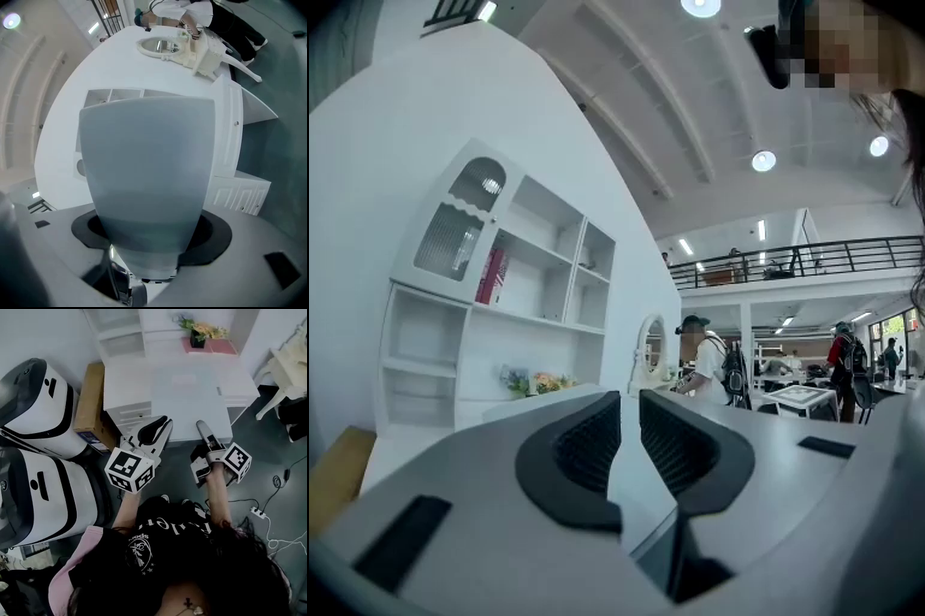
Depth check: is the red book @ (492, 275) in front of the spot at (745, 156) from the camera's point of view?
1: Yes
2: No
1: Yes
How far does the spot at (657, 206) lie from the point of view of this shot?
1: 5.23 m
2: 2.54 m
1: 5.23 m
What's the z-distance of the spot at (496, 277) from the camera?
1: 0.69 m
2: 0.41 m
1: 0.69 m
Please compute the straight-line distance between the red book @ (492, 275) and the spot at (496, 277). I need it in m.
0.02 m.
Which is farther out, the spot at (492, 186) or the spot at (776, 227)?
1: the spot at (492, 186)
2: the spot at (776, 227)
2: the spot at (776, 227)
